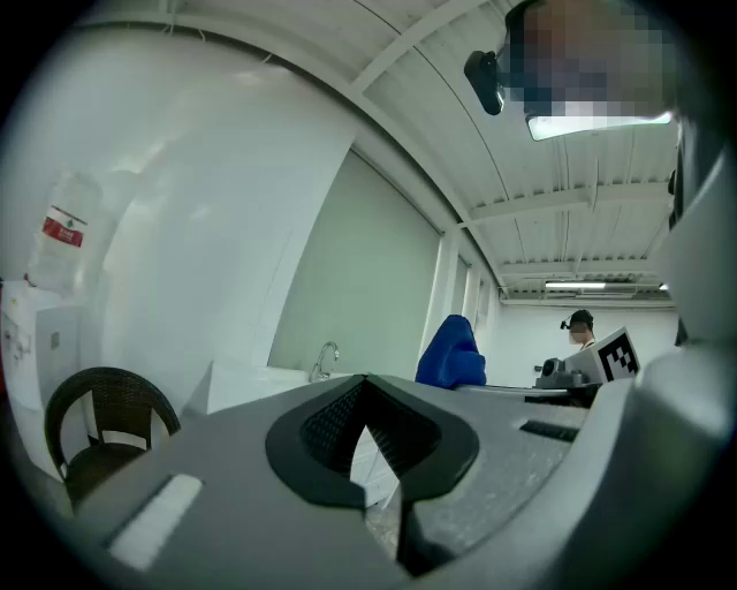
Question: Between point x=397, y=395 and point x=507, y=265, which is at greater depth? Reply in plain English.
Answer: My answer is point x=507, y=265.

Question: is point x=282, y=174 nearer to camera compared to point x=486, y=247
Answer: yes

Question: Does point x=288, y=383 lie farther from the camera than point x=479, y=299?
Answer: no

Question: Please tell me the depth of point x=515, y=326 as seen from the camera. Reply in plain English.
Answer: It's roughly 3.25 m from the lens.

